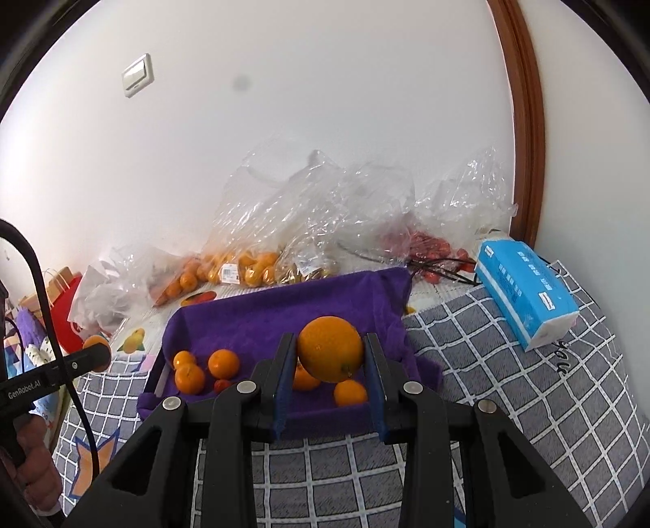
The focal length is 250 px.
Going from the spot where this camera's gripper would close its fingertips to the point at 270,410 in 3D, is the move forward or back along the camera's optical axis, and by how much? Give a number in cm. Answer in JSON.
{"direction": "back", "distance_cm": 6.2}

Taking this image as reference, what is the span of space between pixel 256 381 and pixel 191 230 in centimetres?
53.6

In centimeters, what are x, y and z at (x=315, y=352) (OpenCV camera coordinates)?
(-0.6, 3.2, 10.5)

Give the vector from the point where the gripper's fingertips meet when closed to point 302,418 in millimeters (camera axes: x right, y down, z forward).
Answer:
(-27, 93, 72)

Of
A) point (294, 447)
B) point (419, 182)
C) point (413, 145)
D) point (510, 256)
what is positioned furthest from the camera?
point (419, 182)

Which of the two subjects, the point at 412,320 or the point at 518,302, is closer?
the point at 518,302

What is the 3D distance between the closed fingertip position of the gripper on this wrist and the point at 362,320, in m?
0.200

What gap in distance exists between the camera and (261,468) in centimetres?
18.9

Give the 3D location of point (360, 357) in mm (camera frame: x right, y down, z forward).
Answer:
(13, 35, 106)

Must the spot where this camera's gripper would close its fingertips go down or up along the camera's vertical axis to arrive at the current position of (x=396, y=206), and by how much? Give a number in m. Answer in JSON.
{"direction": "up", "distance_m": 0.131}

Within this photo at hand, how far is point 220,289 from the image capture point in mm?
465

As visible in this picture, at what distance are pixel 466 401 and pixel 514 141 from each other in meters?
0.534

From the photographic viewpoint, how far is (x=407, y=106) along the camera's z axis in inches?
14.50

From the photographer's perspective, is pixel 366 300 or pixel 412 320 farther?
pixel 366 300

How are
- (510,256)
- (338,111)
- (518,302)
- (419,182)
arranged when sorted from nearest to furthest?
(518,302) → (510,256) → (338,111) → (419,182)

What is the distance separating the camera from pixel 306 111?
379mm

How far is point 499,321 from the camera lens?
0.839ft

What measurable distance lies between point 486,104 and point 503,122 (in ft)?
0.193

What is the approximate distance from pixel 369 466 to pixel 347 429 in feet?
0.144

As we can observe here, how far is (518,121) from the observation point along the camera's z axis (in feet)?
1.103

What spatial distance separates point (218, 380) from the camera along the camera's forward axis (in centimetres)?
26.0

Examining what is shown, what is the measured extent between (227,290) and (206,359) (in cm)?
17.3

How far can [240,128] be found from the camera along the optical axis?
0.391 m

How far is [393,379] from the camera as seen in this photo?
0.080 m

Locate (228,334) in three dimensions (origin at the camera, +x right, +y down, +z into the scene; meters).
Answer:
(-0.153, 0.087, 0.350)

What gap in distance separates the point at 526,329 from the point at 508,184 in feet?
1.279

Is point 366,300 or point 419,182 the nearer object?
point 366,300
